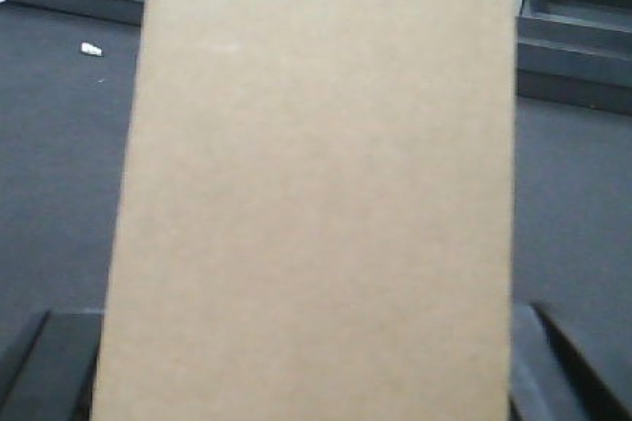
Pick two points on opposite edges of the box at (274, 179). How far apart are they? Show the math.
Actual span ≈ 4.6 cm
Opposite edges: (123, 177), (511, 184)
Span in the image = √((511 − 123)² + (184 − 177)²) = 388 px
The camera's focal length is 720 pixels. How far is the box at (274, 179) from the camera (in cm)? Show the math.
Depth = focal length × actual span / span in the image = 720 × 4.6 / 388 = 8.5 cm
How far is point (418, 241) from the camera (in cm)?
8.3
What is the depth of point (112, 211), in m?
0.72
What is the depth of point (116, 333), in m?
0.08
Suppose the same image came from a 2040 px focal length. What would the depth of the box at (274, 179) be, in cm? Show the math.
Depth = focal length × actual span / span in the image = 2040 × 4.6 / 388 = 24.2 cm
